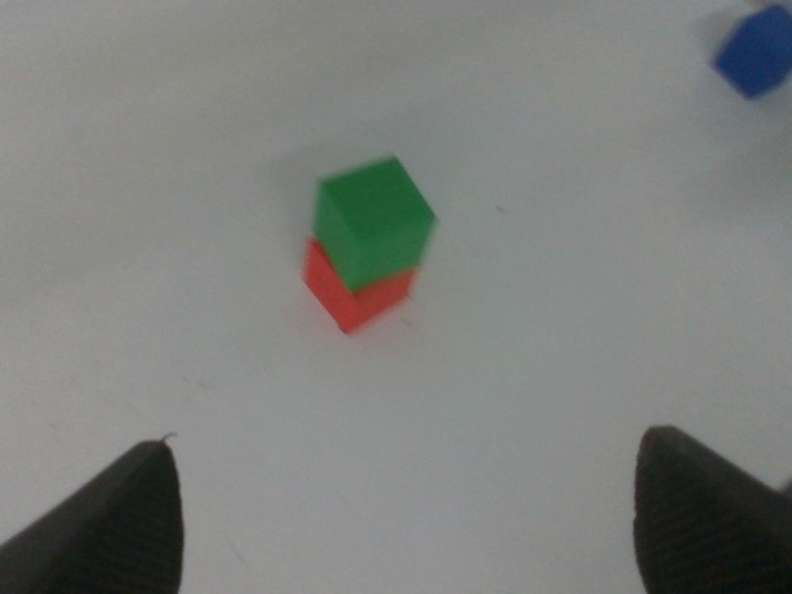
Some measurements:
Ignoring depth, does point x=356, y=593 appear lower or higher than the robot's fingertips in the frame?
lower
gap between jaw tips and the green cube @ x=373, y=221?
0.290 m
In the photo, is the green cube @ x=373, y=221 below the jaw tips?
no
